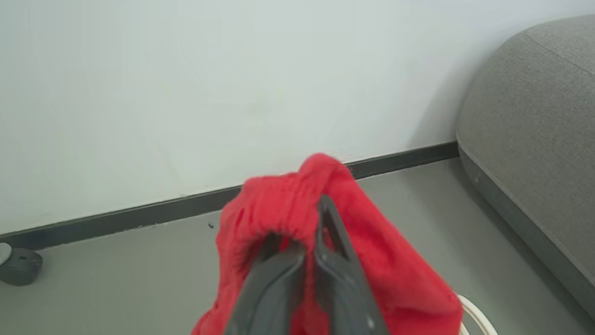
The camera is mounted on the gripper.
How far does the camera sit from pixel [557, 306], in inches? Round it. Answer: It's roughly 21 inches from the lens.
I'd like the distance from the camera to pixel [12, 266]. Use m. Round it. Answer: Somewhere near 0.56 metres.
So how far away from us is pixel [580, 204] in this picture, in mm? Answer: It's 460 millimetres away.
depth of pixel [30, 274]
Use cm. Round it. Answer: Maybe 58 centimetres.
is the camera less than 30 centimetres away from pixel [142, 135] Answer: Nope.
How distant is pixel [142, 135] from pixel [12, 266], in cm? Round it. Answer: roughly 30 centimetres
